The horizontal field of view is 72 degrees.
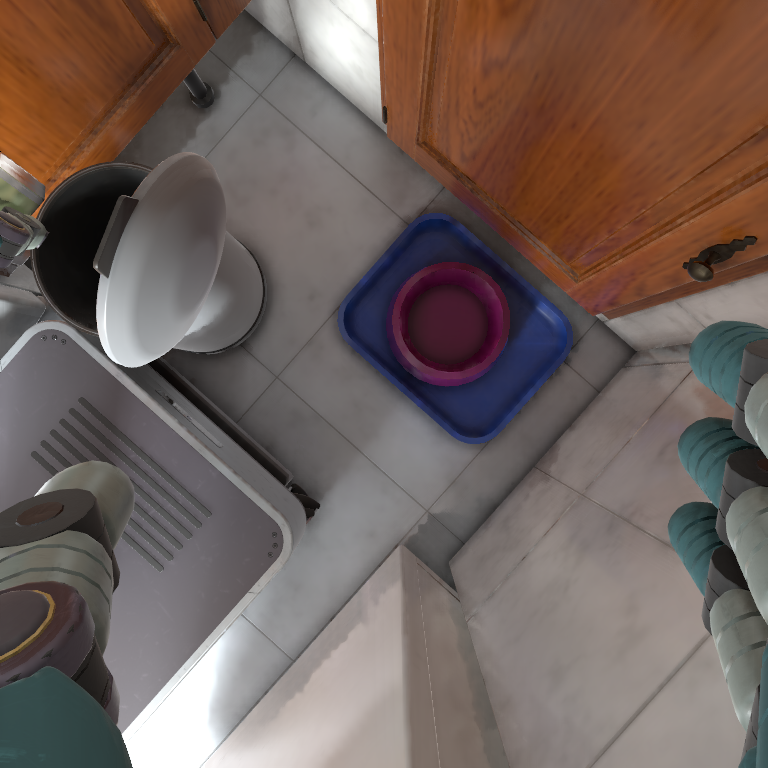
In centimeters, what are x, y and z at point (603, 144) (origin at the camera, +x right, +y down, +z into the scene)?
(23.0, -25.1, 55.0)

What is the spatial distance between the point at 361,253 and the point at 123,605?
747mm

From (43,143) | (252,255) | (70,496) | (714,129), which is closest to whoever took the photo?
(70,496)

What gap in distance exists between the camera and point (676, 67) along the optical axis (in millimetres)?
413

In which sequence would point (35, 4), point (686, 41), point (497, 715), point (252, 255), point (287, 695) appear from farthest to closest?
point (252, 255) → point (287, 695) → point (35, 4) → point (497, 715) → point (686, 41)

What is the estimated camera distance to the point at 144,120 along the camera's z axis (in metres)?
0.896

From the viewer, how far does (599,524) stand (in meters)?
0.679

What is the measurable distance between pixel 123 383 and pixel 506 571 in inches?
25.68

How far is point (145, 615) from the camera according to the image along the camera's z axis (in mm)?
795

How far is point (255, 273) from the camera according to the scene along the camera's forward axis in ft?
3.286

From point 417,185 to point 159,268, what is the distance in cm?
68.3

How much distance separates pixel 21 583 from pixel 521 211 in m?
0.819

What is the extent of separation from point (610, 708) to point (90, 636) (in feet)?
1.530

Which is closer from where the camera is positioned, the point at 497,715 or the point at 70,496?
the point at 70,496

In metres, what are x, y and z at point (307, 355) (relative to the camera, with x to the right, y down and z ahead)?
(-0.156, -0.058, 1.070)

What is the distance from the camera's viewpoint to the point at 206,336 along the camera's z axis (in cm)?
90.0

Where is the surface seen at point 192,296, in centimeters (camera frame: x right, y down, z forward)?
(-22.2, -10.1, 60.7)

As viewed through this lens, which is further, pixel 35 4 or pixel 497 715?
pixel 35 4

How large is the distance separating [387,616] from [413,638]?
0.102 m

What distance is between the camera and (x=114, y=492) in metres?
0.189

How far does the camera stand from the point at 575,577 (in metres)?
0.634

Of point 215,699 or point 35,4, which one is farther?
point 215,699

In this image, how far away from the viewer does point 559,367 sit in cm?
105.8
